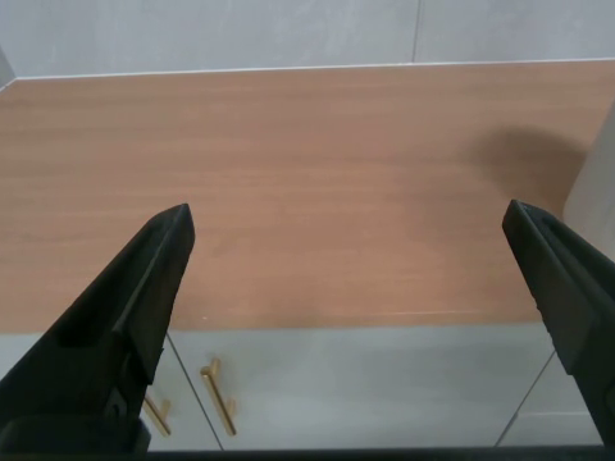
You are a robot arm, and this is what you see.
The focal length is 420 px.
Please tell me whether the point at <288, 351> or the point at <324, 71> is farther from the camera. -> The point at <324, 71>.
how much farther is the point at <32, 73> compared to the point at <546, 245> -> Around 70.8 centimetres.
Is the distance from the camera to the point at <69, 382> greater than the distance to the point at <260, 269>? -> No.
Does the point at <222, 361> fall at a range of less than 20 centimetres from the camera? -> No.
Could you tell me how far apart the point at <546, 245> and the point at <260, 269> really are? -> Around 31.2 centimetres.
